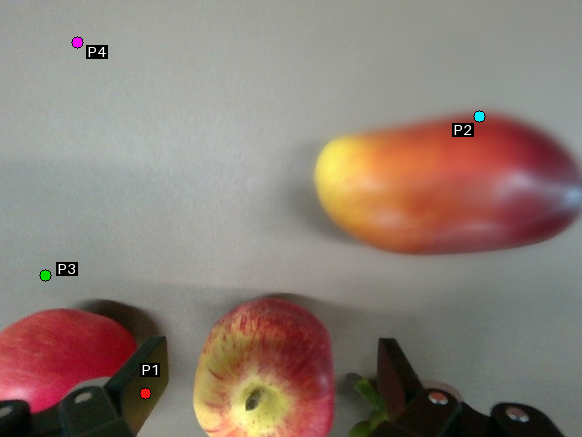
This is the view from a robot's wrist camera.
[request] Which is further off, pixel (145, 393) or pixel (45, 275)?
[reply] Pixel (45, 275) is further away.
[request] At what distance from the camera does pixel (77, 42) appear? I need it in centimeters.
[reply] Looks like 21.2 centimetres.
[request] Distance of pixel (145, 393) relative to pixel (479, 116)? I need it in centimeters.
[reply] approx 17.5 centimetres
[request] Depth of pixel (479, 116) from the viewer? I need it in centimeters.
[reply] Roughly 15.5 centimetres.
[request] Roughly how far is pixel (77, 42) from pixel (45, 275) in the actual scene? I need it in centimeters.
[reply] It's about 14.4 centimetres.
